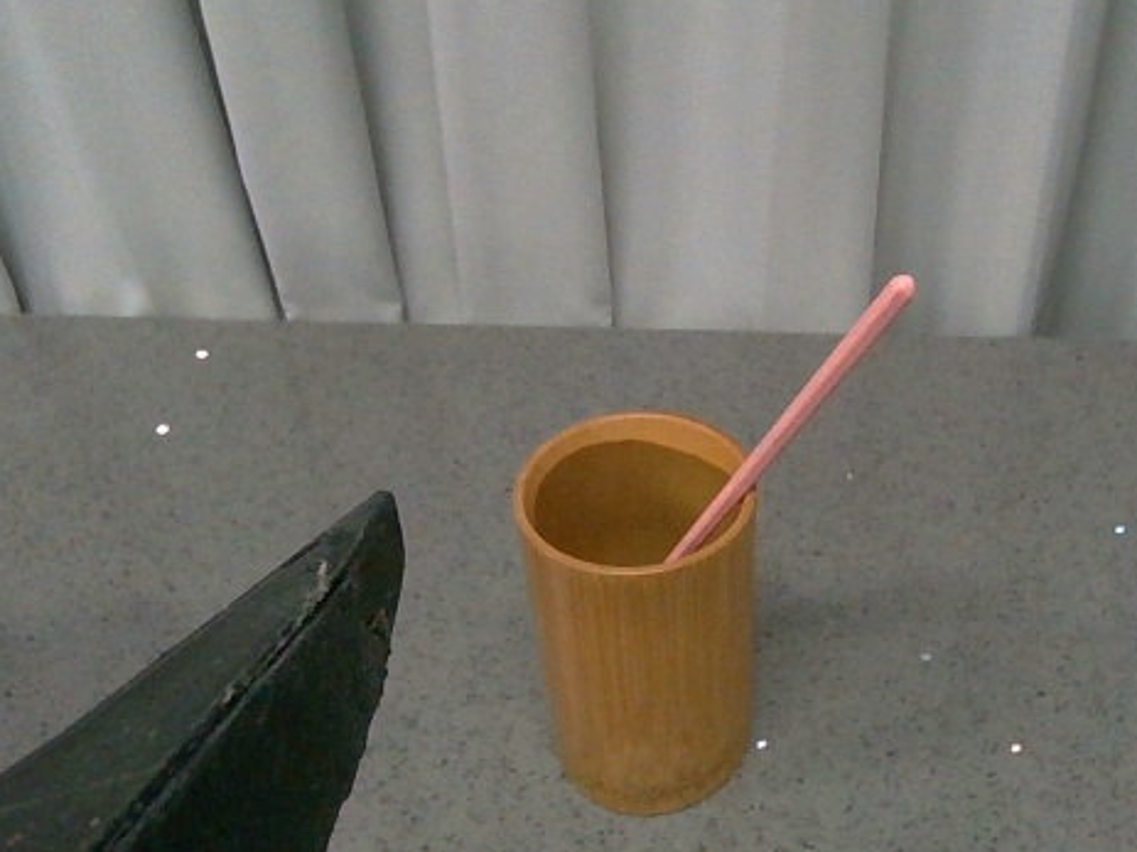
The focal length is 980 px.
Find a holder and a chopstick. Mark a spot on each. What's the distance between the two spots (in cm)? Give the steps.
Holder: pixel (634, 615), depth ≈ 30.0 cm
Chopstick: pixel (799, 416), depth ≈ 30.0 cm
Difference in the image plane ≈ 7.9 cm
Depth difference = 30.0 - 30.0 = 0.0 cm
Total distance = sqrt(difference in the image plane^2 + depth difference^2) = sqrt(7.9^2 + 0.0^2) = 7.9 cm
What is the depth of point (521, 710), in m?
0.392
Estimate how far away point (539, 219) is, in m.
0.595
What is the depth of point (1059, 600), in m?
0.443
